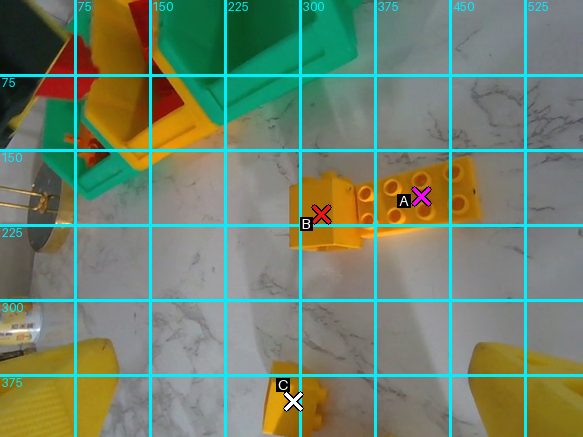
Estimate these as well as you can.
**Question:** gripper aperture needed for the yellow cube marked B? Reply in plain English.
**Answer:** In reality, the yellow cube marked B is 1.6 inches wide.

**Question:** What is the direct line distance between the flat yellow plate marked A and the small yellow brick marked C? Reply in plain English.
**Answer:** Taking depth into account, the flat yellow plate marked A and the small yellow brick marked C are 5.4 inches apart.

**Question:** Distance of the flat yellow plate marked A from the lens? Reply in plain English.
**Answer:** In camera coordinates, the flat yellow plate marked A has a depth of 7.4 inches.

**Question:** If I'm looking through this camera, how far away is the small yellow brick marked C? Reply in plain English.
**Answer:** The estimated depth of the small yellow brick marked C from the camera is 8.2 inches.

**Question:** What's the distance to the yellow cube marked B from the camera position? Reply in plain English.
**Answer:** The z-distance from the camera to the yellow cube marked B is 7.9 inches.

